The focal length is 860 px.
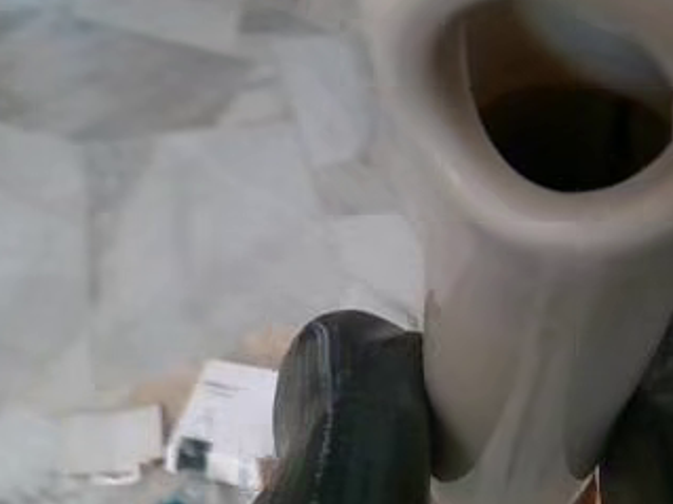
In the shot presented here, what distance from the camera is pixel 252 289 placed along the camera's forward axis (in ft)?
3.62

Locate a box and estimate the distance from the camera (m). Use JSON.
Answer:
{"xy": [224, 418], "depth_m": 0.918}

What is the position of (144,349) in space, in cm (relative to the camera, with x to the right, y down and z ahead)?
(-22.2, 11.3, 103.6)

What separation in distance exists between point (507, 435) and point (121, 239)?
1.13 metres

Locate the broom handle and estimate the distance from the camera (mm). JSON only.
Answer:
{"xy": [536, 346], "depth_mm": 70}

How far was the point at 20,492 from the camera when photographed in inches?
35.62

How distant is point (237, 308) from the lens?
3.542 ft

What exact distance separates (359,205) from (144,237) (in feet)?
0.95

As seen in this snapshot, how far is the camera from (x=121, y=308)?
108.2 cm

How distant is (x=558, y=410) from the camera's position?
0.243 ft

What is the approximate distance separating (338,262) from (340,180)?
0.560ft

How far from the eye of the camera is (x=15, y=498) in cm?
90.1

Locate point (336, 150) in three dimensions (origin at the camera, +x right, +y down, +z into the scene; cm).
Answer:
(0.1, -15.1, 131.3)

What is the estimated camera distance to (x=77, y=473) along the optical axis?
91.4cm

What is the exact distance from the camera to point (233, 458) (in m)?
0.89

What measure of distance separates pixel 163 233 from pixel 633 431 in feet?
3.71
